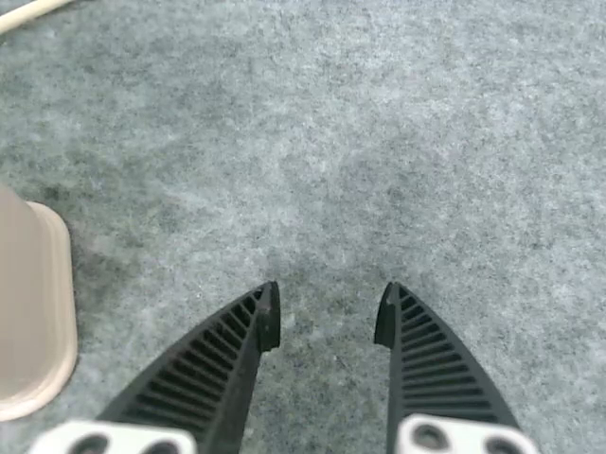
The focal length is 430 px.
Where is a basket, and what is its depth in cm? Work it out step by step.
Position in the image: (38, 303)
Edges: (38, 203), (38, 409)
Span in pixels = 409 - 203 = 206 px
Physical span ~ 6.8 cm
Depth = focal length * physical span / span in pixels = 430 * 6.8 / 206 = 14.2 cm
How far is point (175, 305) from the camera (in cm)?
15.0
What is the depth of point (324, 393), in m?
0.145
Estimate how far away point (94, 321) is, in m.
0.145
